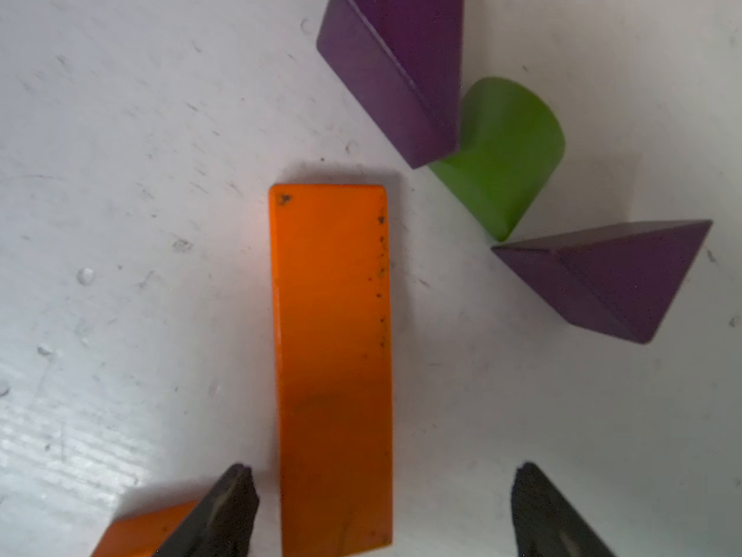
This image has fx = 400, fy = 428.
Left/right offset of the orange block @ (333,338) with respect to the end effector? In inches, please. 0.5 inches left
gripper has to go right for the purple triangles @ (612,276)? Yes
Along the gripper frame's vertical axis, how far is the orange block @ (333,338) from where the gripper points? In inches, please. 1.1 inches up
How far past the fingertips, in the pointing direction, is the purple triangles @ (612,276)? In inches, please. 1.2 inches
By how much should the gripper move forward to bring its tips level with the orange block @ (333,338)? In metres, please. 0.017 metres
